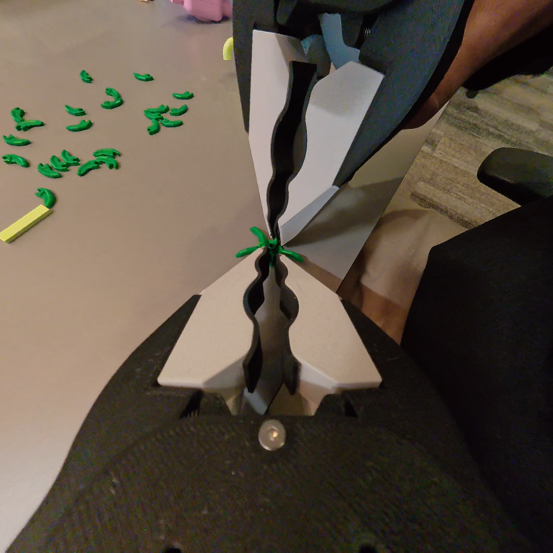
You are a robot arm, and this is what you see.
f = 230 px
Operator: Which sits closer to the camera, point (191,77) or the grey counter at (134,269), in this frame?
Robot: The grey counter at (134,269)
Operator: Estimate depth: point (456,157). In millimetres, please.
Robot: About 1314 mm
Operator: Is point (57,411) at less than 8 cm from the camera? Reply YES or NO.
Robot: NO
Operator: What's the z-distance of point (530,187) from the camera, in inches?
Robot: About 10 in
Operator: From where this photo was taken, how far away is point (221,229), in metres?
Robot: About 0.17 m
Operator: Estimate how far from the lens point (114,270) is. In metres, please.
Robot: About 0.15 m
